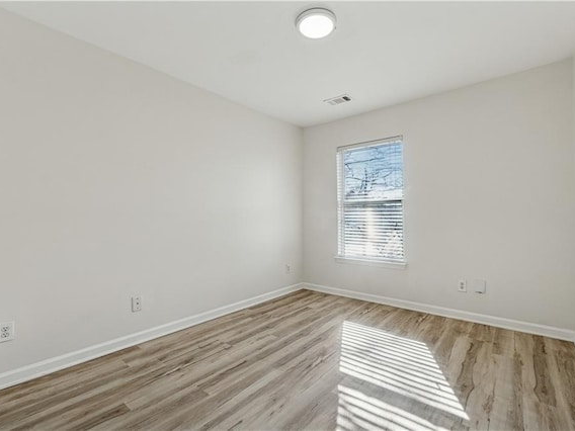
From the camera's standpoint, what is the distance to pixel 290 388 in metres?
1.88

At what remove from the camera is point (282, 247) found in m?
4.18

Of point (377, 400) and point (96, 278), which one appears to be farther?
point (96, 278)

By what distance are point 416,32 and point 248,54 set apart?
1.35 m

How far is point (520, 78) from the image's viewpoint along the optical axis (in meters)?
2.74

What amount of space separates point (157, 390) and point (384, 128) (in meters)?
3.52

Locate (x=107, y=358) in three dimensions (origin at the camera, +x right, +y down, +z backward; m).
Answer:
(-1.40, 1.12, -2.34)

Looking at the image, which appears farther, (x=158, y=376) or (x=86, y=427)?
(x=158, y=376)

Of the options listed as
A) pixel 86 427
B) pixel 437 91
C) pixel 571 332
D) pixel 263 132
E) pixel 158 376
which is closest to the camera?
pixel 86 427

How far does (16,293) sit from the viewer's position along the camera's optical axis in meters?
2.02

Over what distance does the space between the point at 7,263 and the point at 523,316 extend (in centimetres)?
422

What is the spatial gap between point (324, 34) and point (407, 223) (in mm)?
2264

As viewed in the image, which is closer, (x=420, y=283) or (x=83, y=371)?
(x=83, y=371)

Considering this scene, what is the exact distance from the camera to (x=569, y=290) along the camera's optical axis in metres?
2.51

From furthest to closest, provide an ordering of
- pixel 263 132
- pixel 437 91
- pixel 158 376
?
1. pixel 263 132
2. pixel 437 91
3. pixel 158 376

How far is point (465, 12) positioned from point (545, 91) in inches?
52.7

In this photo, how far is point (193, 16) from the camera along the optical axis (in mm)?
2067

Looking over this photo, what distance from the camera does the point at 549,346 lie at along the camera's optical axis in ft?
7.82

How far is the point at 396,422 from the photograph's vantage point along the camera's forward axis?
1548 millimetres

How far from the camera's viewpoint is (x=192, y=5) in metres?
1.96

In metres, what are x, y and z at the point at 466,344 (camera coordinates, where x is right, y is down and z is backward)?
(1.53, 1.10, -2.45)

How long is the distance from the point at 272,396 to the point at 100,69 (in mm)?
2786

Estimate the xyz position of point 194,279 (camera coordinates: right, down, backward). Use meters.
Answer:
(-0.96, 0.67, -3.08)
